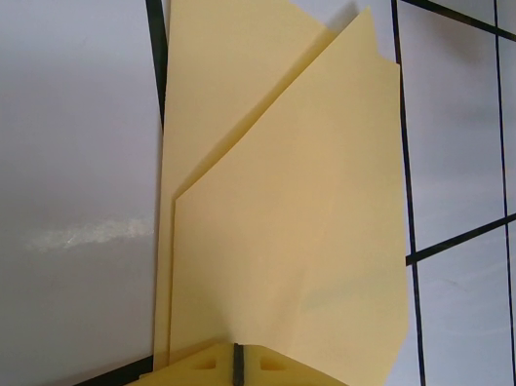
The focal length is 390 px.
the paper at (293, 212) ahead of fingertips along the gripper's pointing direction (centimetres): 3
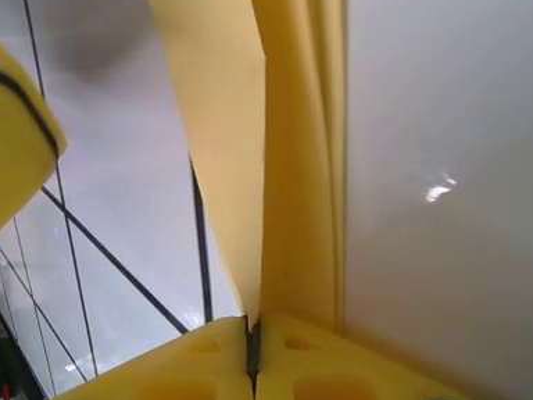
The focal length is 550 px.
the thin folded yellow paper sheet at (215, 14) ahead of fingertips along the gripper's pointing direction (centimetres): 2
